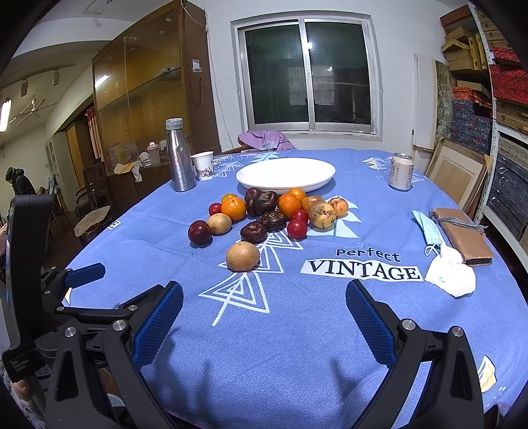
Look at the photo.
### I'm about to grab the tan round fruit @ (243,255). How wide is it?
about 45 millimeters

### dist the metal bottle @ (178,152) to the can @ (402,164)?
about 593 millimeters

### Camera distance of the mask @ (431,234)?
about 256 millimeters

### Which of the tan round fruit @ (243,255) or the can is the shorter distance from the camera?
the tan round fruit

